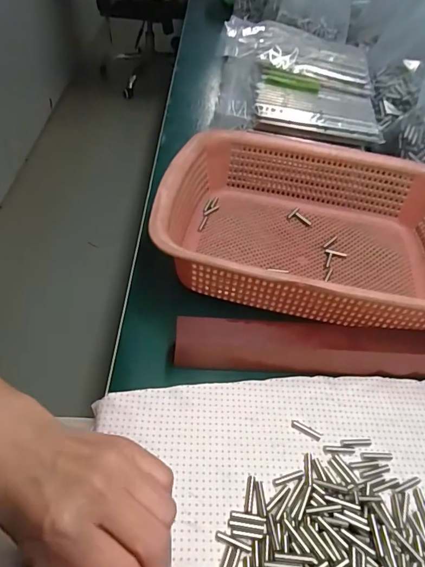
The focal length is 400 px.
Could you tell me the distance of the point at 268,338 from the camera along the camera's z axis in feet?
1.073

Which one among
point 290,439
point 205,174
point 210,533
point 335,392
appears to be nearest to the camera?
point 210,533

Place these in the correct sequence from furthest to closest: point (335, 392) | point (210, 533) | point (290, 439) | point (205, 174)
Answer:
point (205, 174)
point (335, 392)
point (290, 439)
point (210, 533)

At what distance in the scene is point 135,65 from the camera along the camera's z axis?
221.1 centimetres

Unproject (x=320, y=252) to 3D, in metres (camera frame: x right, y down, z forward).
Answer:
(0.121, -0.034, 0.452)

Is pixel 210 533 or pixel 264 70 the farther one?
pixel 264 70

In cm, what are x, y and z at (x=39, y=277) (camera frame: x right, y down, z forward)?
(-66.5, -2.4, 155.4)

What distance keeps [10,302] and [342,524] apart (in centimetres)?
153.7

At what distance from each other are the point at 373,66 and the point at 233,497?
0.632 metres

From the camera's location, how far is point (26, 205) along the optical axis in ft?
5.410

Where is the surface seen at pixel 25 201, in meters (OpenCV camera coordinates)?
(-0.769, -0.338, 1.668)

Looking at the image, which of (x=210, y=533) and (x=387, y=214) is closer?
(x=210, y=533)

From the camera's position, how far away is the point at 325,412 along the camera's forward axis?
32.4 centimetres

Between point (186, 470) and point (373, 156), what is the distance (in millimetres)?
378

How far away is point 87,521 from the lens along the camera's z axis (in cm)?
18.3

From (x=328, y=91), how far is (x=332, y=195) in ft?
0.411

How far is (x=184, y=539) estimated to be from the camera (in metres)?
0.254

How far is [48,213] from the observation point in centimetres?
165.4

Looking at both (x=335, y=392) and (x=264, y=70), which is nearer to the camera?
(x=335, y=392)

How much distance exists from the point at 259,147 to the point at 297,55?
0.432 feet

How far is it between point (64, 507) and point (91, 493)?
1.3 centimetres

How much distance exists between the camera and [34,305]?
1.530 meters

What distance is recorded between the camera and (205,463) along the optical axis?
0.951ft
